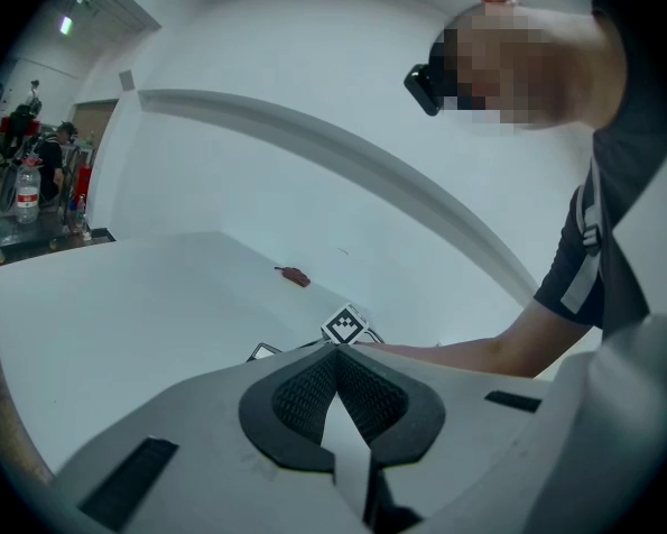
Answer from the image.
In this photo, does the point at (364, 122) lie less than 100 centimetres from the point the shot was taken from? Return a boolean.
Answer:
true
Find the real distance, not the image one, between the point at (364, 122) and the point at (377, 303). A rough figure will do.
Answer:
85 centimetres
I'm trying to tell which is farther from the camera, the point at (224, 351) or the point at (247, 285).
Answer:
the point at (247, 285)
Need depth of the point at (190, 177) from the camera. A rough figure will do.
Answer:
76 centimetres
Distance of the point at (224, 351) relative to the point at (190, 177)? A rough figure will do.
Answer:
107 centimetres
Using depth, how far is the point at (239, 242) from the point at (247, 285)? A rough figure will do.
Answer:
38 centimetres
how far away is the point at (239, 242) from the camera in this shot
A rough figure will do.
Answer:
83 centimetres
